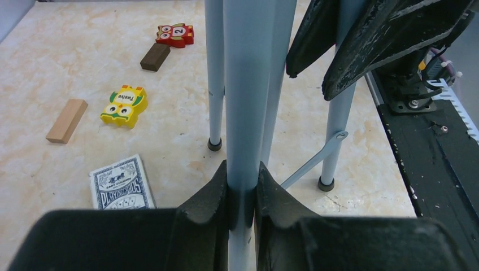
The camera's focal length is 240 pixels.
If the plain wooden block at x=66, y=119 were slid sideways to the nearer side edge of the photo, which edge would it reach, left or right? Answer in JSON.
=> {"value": "left"}
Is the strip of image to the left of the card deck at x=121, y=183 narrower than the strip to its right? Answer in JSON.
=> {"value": "yes"}
